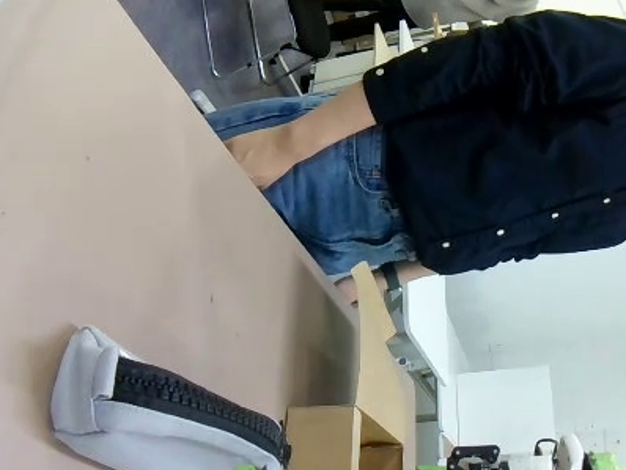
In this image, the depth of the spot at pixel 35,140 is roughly 0.35 meters.
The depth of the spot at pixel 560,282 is 2.85 meters.
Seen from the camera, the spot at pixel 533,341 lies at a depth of 3.47 meters.
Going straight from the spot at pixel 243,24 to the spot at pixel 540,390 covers 2.26 meters.
